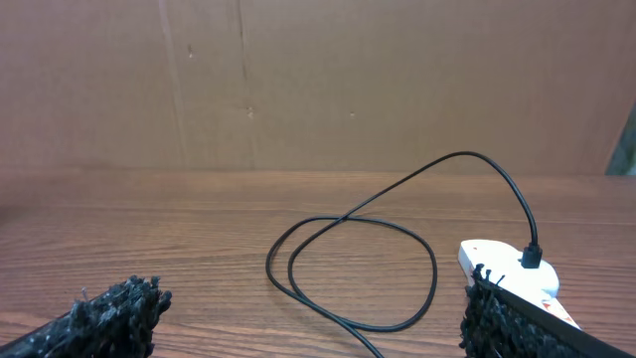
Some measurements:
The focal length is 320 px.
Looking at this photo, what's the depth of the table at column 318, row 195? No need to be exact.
550mm
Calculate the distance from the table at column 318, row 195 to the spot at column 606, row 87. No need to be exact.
520mm
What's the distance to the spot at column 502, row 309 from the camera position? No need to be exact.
79mm
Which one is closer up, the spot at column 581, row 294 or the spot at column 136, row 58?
the spot at column 581, row 294
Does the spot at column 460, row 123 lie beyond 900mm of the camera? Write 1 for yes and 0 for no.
0
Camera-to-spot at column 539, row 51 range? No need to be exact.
528mm
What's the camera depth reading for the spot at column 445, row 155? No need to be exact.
615mm
